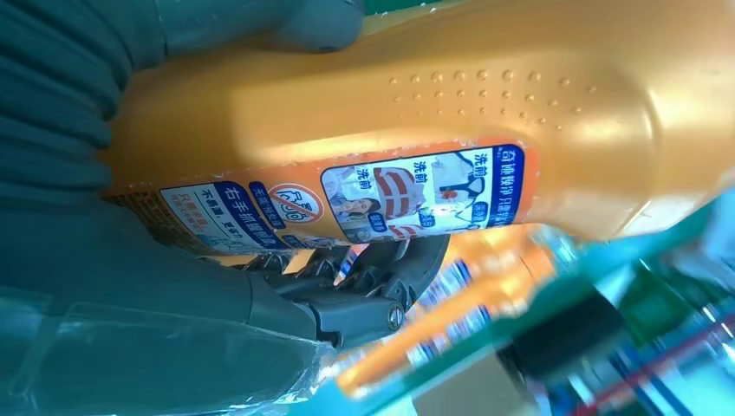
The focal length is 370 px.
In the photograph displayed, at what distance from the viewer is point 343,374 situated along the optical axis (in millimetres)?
408

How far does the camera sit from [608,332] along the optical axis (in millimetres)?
711

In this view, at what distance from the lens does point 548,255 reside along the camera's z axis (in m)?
0.427

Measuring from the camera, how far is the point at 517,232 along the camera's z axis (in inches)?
12.76

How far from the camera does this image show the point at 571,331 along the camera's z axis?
0.728 m

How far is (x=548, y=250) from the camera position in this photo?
431mm
